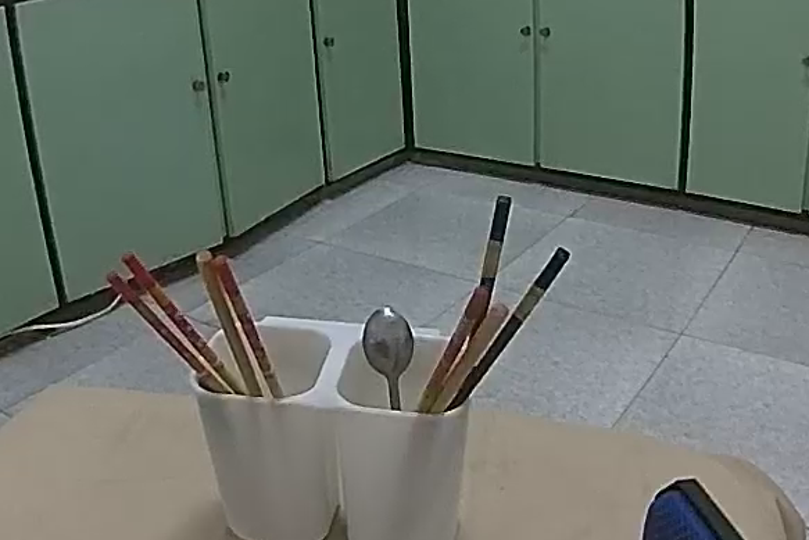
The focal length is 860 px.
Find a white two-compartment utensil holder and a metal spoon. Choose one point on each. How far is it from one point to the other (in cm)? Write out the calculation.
White two-compartment utensil holder: at (311, 456), depth ≈ 45.7 cm
Metal spoon: at (387, 343), depth ≈ 47.8 cm
Difference across the image ≈ 7.4 cm
Depth difference = 47.8 - 45.7 = 2.1 cm
Total distance = √(difference across the image² + depth difference²) = √(7.4² + 2.1²) = 7.7 cm
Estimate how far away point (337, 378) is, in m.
0.451
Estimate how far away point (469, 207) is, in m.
2.410
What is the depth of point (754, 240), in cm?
201.9
